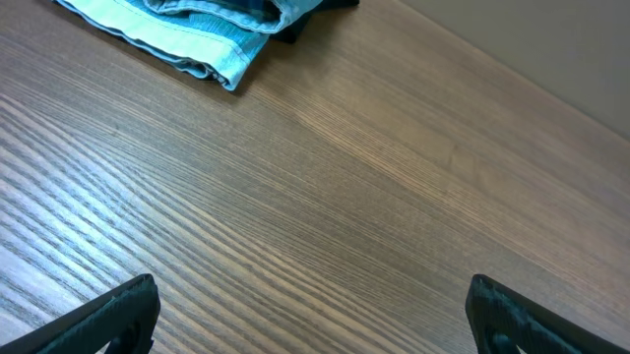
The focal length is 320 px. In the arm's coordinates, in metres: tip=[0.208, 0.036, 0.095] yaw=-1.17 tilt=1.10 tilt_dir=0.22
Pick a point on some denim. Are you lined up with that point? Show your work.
Denim: pixel (211, 48)
Spot straight below the gripper: (245, 341)
Error right in the image ≈ -0.062 m
Error up in the image ≈ 0.205 m
Image right, in the arm's axes = (cos(yaw), sin(yaw)) = (cos(-1.17), sin(-1.17)) = (0.390, -0.921)
Image up, in the arm's axes = (-sin(yaw), cos(yaw)) = (0.921, 0.390)
Move = error right × image right + error up × image up = -0.062 × (0.390, -0.921) + 0.205 × (0.921, 0.390) = (0.165, 0.137) m
Target = tip + move = (0.208, 0.036) + (0.165, 0.137) = (0.373, 0.173) m
Length of the move = √(0.165² + 0.137²) = 0.214 m
Lined up (within 0.02 m)? 0.214 ≥ 0.02, so no
